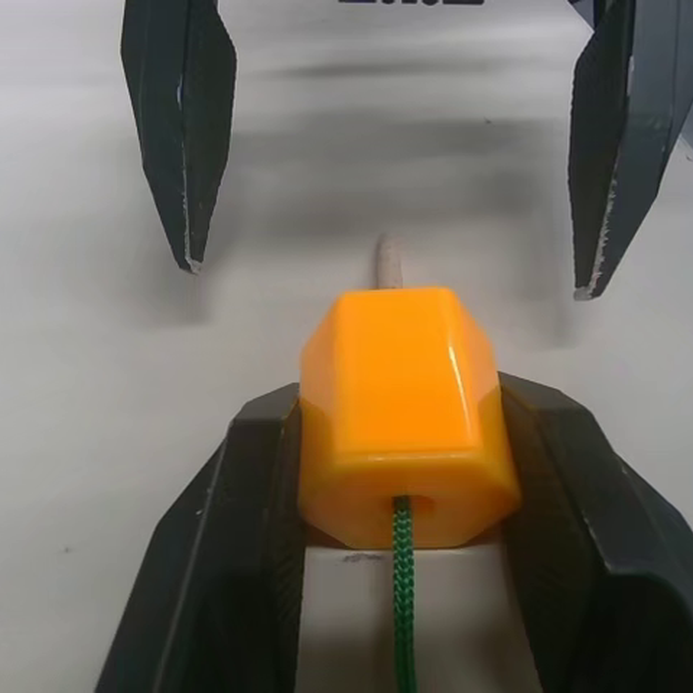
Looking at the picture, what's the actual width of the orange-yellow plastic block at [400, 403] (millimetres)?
28

